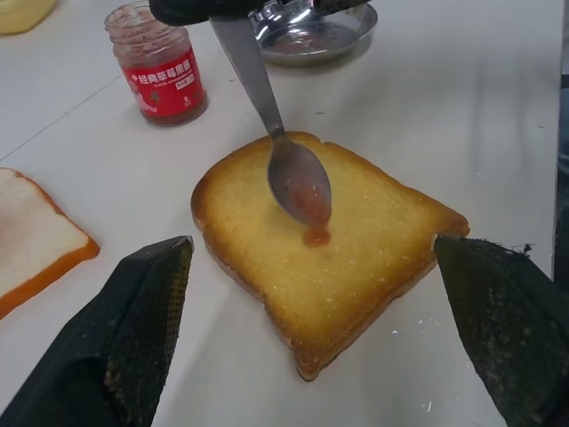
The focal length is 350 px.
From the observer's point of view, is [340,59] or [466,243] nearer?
[466,243]

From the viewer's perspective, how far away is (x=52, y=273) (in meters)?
0.194

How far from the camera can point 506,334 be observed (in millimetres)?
71

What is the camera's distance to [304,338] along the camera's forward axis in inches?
5.79

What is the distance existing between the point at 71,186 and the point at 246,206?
144mm

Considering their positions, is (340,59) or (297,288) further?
(340,59)

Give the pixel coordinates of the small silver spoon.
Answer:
(284, 160)

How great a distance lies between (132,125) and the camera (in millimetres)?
295

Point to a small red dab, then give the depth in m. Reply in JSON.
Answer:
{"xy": [316, 237], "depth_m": 0.176}

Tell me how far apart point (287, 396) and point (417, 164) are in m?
0.162

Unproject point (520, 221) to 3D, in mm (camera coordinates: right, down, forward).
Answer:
(132, 3, 193)

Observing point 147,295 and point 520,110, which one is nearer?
point 147,295

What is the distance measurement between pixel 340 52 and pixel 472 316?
285 mm

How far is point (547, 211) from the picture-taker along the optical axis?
0.196m

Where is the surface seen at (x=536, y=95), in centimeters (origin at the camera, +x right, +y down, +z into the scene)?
(19.3, -9.2, 26.5)

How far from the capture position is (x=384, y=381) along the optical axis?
0.147 metres

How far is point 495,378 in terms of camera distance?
75 mm

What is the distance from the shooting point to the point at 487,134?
241 mm

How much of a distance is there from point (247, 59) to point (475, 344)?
11.6 centimetres
